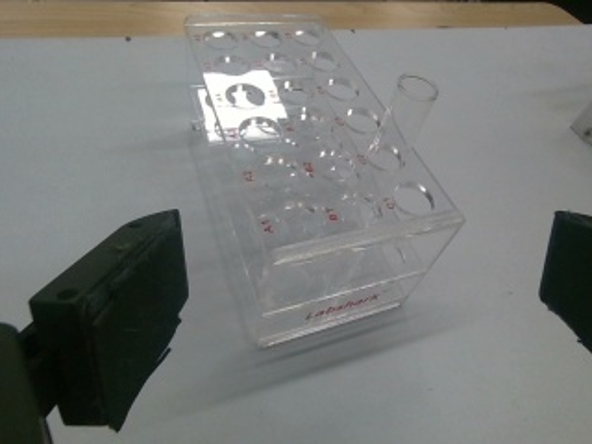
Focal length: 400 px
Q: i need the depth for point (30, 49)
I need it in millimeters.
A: ~296 mm
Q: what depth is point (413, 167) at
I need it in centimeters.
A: ~16.6 cm
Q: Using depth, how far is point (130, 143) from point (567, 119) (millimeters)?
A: ~357 mm
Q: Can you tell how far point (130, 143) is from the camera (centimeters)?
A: ~25.2 cm
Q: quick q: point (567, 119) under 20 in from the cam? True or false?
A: true
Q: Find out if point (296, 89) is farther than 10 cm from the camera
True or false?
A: true
